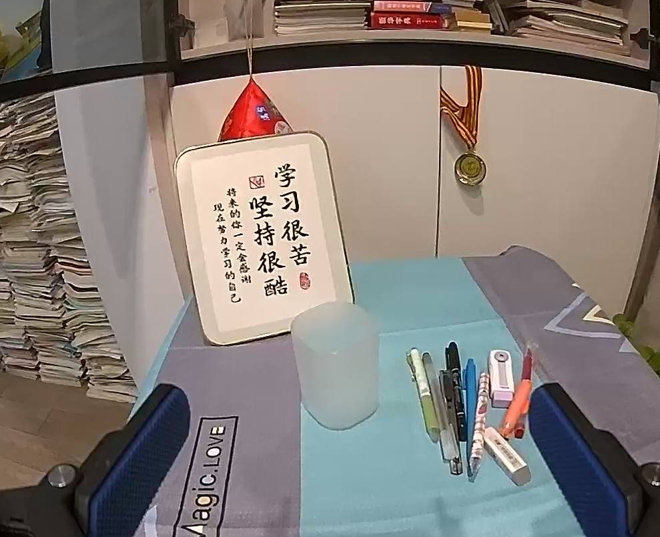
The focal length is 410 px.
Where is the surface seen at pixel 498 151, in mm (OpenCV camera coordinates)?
(327, -232, 732)

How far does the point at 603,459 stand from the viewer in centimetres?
6.7

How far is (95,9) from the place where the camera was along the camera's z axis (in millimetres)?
540

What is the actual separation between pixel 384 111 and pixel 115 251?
63.0cm

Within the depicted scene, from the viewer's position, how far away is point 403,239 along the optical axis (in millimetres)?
831

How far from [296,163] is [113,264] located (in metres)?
0.56

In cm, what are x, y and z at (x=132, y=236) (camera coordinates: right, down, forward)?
(-41.8, -6.6, 79.1)

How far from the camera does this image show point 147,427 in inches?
3.41

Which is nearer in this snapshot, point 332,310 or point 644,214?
point 332,310

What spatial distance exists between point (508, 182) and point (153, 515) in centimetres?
80.0

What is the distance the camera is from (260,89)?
0.68m

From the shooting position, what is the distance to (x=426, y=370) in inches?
16.51

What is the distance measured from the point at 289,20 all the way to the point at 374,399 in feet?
2.32

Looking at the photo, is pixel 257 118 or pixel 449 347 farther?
pixel 257 118

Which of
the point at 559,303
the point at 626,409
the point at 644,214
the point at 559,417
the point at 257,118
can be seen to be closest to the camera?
the point at 559,417

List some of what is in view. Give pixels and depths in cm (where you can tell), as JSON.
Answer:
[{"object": "white eraser", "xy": [503, 449], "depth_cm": 30.6}, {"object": "orange pen", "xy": [521, 401]}, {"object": "white correction tape", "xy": [499, 367], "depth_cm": 39.2}, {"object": "frosted plastic cup", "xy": [336, 365], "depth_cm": 32.3}, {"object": "framed calligraphy sign", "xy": [262, 236], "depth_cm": 49.1}]

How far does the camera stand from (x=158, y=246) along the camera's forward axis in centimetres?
79.6

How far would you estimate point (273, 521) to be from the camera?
273 mm
